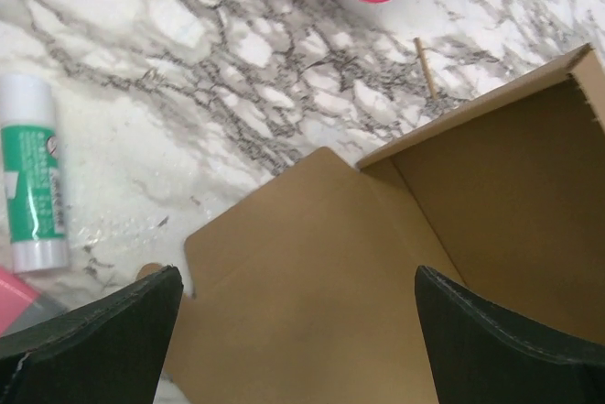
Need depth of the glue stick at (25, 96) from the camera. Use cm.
16.3
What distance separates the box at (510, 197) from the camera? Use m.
0.215
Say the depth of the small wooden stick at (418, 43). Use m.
0.305
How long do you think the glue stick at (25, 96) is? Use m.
0.082
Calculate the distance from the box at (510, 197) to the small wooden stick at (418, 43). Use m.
0.157
